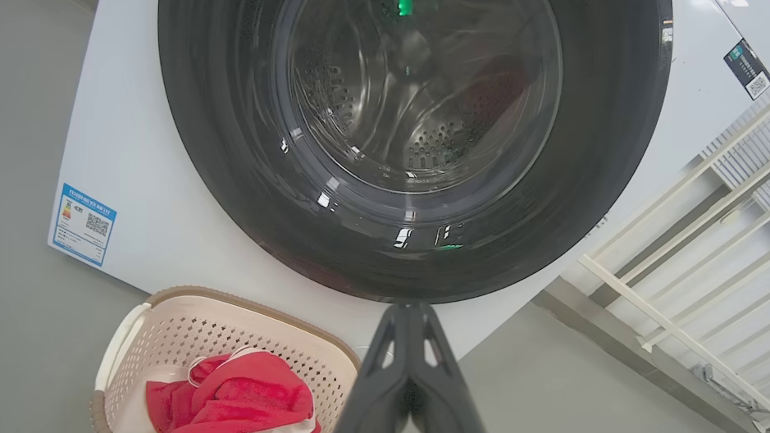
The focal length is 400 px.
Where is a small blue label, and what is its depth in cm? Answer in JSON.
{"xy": [85, 218], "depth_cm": 49.4}
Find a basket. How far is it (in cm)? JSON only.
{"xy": [195, 322], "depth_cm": 49.4}
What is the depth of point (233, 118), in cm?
39.6
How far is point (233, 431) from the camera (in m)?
0.377
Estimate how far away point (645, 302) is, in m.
1.678
